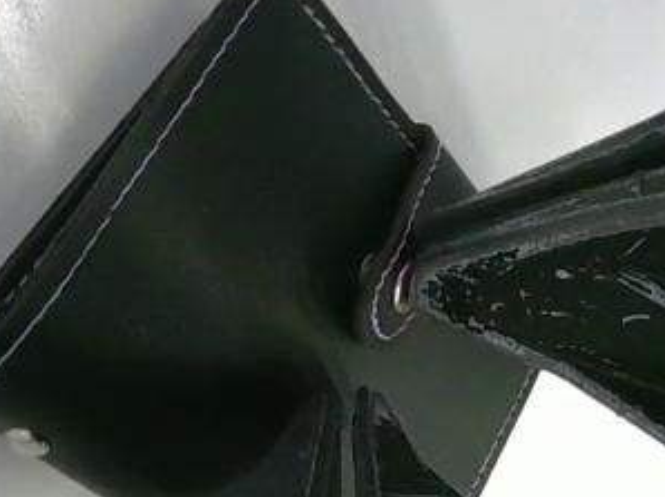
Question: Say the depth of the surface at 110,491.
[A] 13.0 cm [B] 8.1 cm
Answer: A

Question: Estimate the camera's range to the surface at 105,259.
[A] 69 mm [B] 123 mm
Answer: B

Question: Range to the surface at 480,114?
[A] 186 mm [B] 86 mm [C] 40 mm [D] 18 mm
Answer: A

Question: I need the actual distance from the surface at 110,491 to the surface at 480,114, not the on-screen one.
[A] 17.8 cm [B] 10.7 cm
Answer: B

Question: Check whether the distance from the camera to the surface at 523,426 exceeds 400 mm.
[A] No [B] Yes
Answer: A

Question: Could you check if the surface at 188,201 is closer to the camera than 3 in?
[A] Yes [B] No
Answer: B

